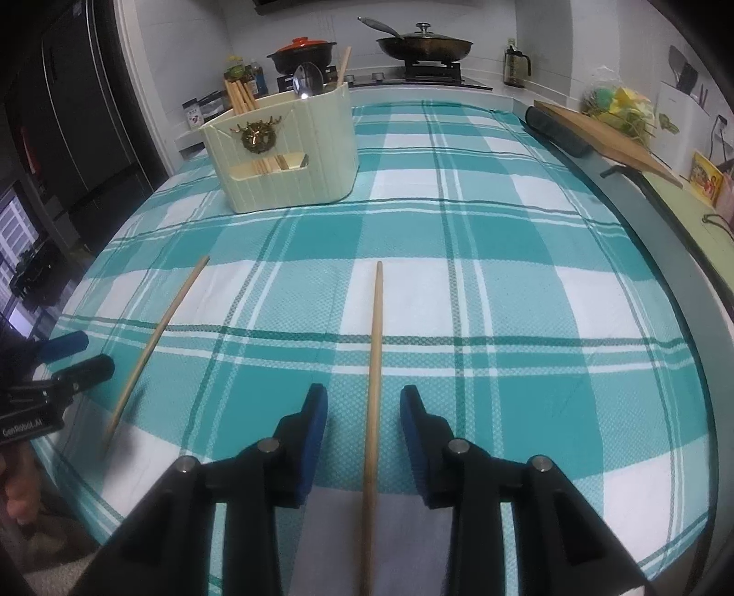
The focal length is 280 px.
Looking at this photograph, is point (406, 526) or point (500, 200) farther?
point (500, 200)

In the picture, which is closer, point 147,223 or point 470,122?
point 147,223

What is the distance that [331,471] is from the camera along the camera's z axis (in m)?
0.134

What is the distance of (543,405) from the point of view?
0.138 m

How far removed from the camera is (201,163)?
20.08 inches

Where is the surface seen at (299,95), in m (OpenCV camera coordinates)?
(-0.077, -0.276, 0.264)

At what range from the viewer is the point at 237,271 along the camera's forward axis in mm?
240

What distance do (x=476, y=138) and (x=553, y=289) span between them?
0.362 m

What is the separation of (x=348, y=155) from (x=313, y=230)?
10.4 centimetres

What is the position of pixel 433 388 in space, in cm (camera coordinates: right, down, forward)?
(4.2, 4.2, 15.7)

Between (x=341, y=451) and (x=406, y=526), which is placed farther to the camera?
(x=341, y=451)

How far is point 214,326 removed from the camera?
203 millimetres

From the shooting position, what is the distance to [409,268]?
0.216 m

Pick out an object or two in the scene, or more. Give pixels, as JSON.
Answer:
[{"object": "red-lidded pot", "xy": [301, 53]}, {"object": "pan", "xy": [425, 46]}, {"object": "wooden cutting board", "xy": [606, 138]}]

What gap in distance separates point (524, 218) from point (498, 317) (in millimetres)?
141

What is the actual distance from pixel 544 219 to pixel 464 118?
40.7cm

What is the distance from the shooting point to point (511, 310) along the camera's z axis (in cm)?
18.1

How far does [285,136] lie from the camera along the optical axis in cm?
22.6
